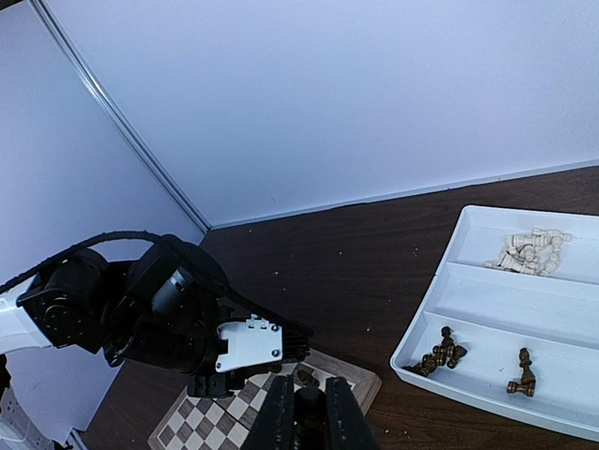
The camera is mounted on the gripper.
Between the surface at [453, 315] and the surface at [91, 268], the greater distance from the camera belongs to the surface at [453, 315].
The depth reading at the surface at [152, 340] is 242 mm.
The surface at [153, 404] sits 498 mm from the camera.
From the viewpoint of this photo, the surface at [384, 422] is 312 mm away.
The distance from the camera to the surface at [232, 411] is 391 mm.
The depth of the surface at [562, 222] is 335 mm.
